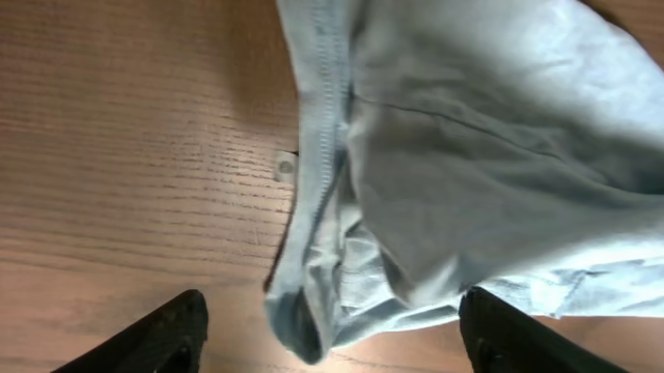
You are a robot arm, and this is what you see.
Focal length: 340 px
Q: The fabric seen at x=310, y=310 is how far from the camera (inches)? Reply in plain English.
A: It's 8 in away.
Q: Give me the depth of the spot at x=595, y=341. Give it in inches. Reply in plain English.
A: It's about 10 in away.
